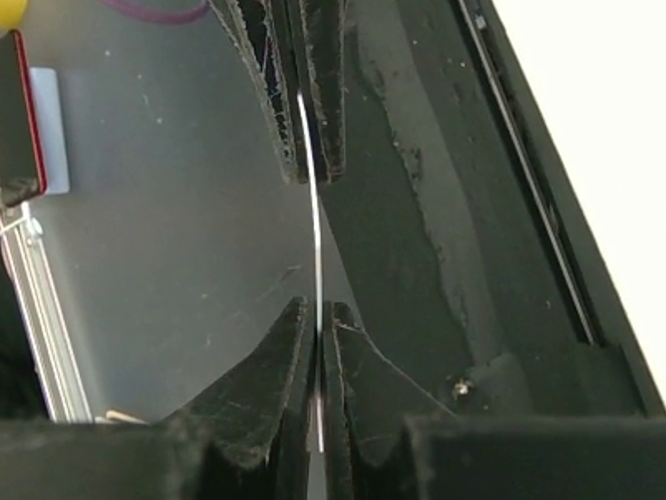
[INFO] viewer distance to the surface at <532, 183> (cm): 35.4
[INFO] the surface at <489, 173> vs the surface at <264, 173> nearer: surface at <489, 173>
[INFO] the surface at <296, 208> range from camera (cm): 45.8
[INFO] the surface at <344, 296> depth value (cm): 44.2
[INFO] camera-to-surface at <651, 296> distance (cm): 32.3
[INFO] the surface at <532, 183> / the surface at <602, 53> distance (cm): 7.4
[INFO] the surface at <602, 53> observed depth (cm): 32.2
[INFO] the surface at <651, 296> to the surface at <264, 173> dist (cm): 26.6
